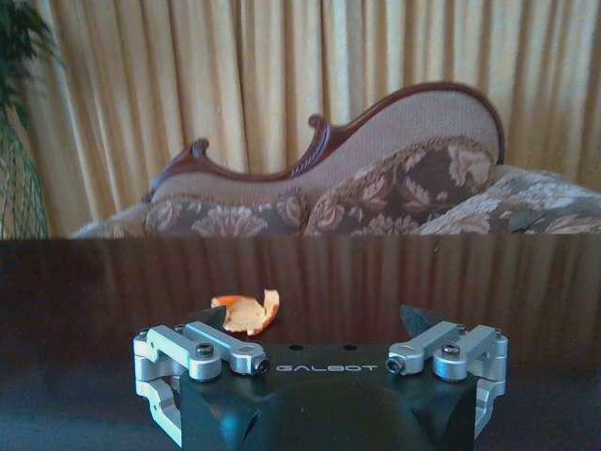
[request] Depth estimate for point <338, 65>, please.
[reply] 2.03 m.
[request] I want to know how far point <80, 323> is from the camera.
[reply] 0.37 m.
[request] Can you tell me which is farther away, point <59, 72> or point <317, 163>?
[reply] Point <59, 72>.
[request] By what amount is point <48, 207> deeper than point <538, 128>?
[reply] 0.51 m.
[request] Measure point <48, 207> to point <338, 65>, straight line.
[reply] 2.19 m.
